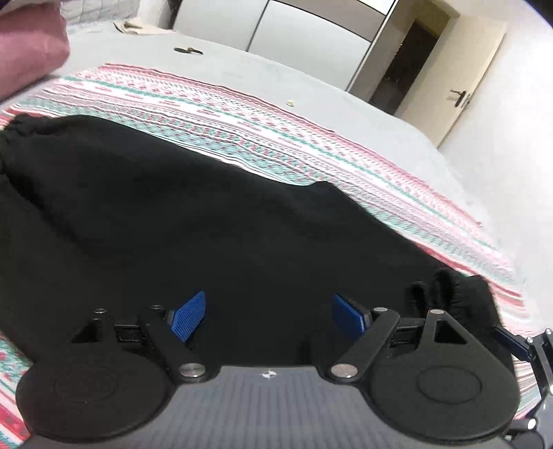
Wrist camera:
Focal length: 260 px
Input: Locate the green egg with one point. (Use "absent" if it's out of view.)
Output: absent
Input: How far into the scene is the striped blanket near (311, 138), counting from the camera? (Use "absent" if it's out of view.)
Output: roughly 384 mm
